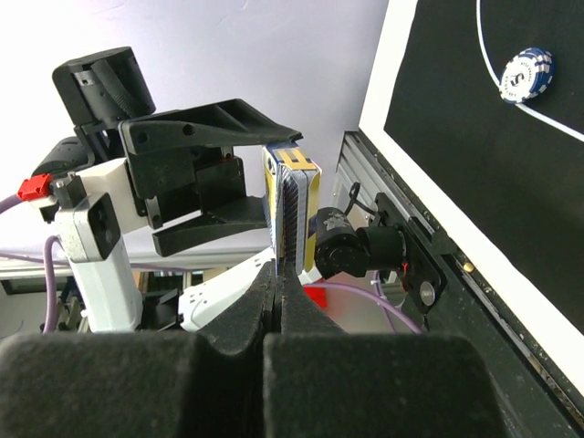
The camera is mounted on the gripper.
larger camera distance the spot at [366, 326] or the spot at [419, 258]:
spot at [366, 326]
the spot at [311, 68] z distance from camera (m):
0.63
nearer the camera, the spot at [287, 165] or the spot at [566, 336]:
spot at [287, 165]
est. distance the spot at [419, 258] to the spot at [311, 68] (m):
0.38
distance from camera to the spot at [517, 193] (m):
0.33
